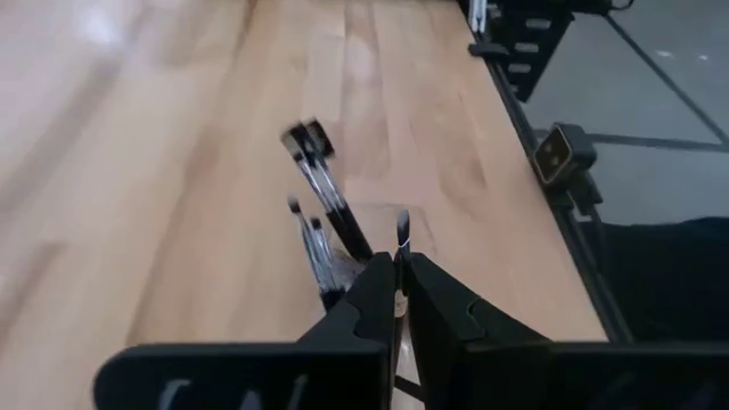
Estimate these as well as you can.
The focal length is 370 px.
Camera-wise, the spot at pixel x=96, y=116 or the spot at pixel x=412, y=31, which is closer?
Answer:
The spot at pixel x=96, y=116.
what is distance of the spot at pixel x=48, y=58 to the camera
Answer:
41.3 cm.
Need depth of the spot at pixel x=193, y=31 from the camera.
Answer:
48.3 cm.
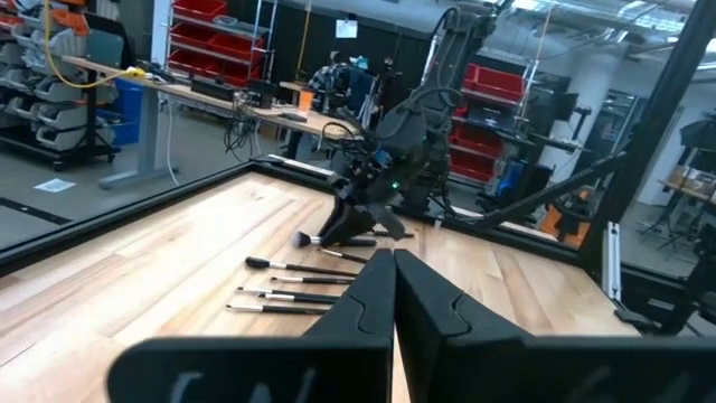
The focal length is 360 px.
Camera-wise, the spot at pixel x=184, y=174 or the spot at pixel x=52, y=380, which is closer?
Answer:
The spot at pixel x=52, y=380.
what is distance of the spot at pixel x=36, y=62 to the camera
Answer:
238.0 cm.
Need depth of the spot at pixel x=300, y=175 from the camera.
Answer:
81.9 cm.
